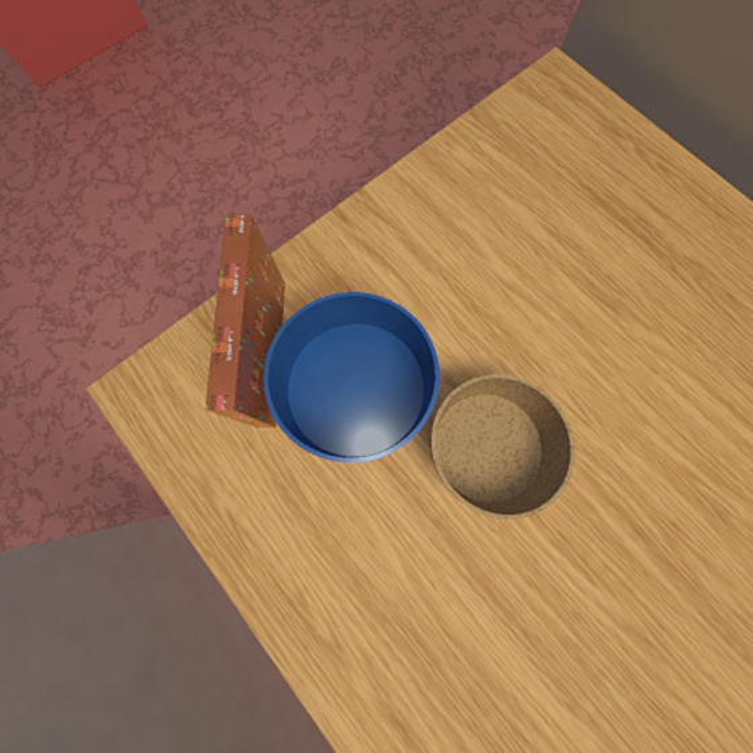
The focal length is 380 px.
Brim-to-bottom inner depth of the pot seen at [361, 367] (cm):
6 cm
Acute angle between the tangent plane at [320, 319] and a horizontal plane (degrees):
87 deg
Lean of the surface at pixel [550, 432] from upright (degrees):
9 deg
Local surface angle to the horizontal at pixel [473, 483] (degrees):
0 deg
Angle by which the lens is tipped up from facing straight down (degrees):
14 deg
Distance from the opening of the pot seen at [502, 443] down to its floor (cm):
4 cm
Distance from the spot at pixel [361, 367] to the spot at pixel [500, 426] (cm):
15 cm
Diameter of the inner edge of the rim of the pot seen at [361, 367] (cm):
14 cm
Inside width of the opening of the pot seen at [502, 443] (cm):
11 cm
